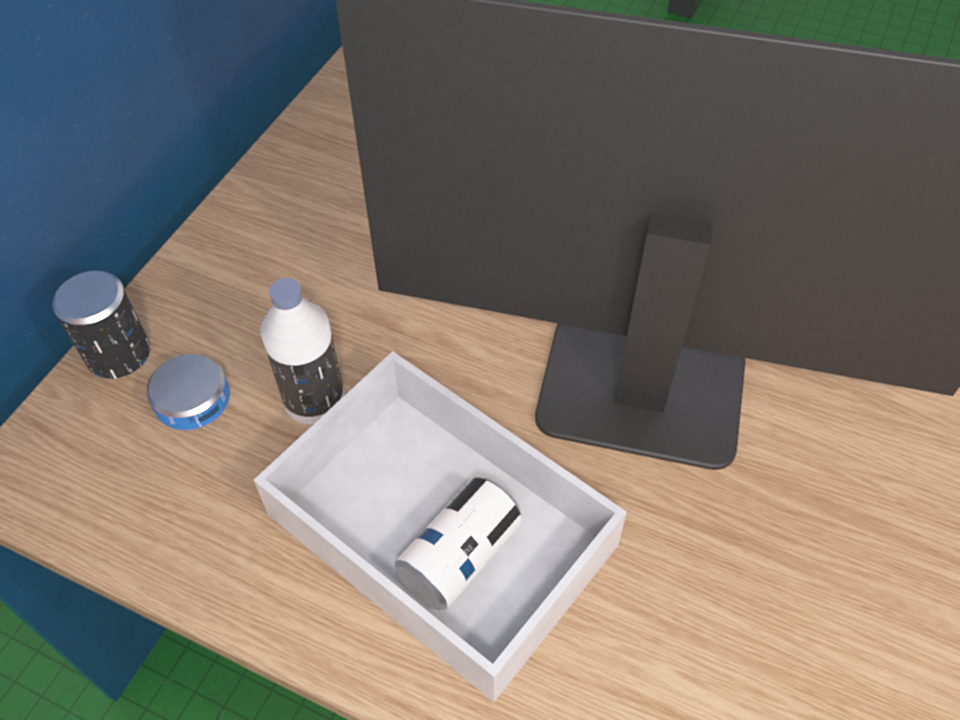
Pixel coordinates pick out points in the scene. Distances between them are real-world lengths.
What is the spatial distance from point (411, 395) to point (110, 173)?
0.471 meters

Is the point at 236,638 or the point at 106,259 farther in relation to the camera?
the point at 106,259

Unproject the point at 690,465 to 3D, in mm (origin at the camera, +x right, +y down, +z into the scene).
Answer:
(224, 112, 1004)

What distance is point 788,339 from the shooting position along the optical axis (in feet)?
3.050

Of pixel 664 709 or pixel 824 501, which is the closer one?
pixel 664 709

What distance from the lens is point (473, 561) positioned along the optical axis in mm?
889

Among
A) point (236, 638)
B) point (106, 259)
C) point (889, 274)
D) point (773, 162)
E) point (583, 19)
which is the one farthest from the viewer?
point (106, 259)

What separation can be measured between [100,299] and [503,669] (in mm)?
571

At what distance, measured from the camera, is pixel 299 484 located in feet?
3.214

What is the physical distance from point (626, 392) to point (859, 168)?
360mm

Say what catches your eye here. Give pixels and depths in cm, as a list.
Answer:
- monitor (662, 204): 82.8 cm
- bottle (301, 353): 93.6 cm

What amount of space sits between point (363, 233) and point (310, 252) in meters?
0.072

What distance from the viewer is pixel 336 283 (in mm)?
1160

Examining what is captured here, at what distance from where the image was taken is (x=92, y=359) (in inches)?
41.10

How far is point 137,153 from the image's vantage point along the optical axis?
3.858 ft

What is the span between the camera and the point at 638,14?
2750mm

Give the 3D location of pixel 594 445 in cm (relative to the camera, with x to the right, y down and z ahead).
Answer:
(12.4, 9.2, 101.8)

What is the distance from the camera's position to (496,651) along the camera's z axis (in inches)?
34.99
